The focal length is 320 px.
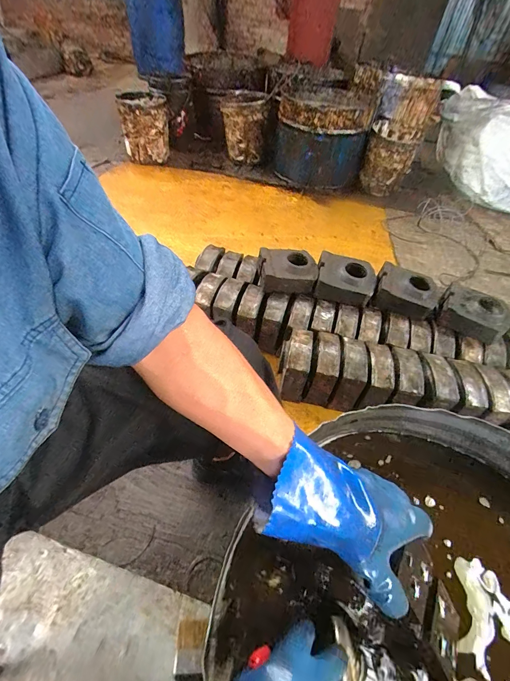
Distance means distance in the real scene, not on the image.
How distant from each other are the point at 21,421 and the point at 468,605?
1.873ft

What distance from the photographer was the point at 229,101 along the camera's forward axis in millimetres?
2165

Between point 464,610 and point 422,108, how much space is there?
255.6 cm

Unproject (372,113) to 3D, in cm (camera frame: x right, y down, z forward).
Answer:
(75.6, -146.2, 207.8)

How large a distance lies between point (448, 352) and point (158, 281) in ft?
3.180

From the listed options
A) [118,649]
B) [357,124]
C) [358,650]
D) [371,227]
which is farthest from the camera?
[357,124]

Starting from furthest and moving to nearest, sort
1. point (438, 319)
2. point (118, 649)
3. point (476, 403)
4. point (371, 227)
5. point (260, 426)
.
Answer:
point (371, 227) → point (438, 319) → point (476, 403) → point (118, 649) → point (260, 426)

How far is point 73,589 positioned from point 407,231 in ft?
6.756

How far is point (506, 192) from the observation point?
2.038 meters

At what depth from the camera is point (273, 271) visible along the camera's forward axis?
1.057 meters

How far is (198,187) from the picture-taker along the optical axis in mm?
2088

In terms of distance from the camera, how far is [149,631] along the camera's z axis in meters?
0.602

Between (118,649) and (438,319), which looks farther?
(438,319)

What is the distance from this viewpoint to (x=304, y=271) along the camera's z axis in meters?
1.061

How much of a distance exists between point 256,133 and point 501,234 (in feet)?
5.440

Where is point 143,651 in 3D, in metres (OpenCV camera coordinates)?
(-0.202, 0.561, 0.583)

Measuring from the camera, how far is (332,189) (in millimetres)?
2173

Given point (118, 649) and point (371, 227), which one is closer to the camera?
point (118, 649)

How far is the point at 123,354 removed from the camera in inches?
11.22

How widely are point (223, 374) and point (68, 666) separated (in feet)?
2.206

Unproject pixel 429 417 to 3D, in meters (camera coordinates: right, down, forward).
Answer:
(0.290, 0.128, 0.537)

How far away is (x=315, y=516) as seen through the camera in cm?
29.3
